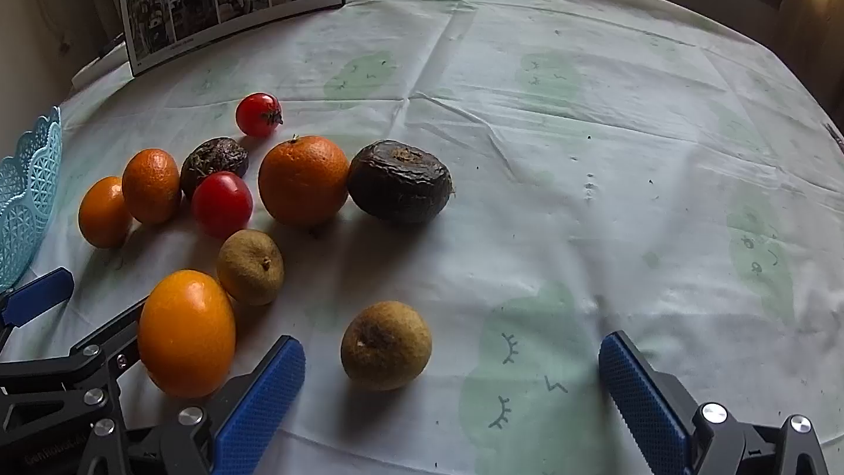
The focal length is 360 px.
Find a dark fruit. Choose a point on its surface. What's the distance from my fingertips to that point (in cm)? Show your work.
Where the fingertips would meet: pixel (454, 335), depth ≈ 12.9 cm
Dark fruit: pixel (395, 180), depth ≈ 12.4 cm
Forward = object depth - fingertip depth = 12.4 - 12.9 = -0.5 cm
Right of the fingertips ≈ -2.1 cm
Down from the fingertips ≈ -5.6 cm
Total distance = √(forward² + right² + down²) = √((-0.5)² + (-2.1)² + (-5.6)²) = 6.0 cm
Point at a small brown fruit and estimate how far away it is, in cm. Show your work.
Location: (388, 342)
Opposite edges: (363, 310), (407, 382)
Apparent span = √((407 - 363)² + (382 - 310)²) = 84 px
True span ≈ 2.4 cm
Distance from the camera = focal length × true span / apparent span = 360 × 2.4 / 84 = 10.3 cm
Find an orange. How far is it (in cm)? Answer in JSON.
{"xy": [186, 336], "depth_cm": 8.5}
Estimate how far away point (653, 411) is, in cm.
7.2
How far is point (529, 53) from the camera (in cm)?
23.3
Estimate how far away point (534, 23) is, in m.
0.271
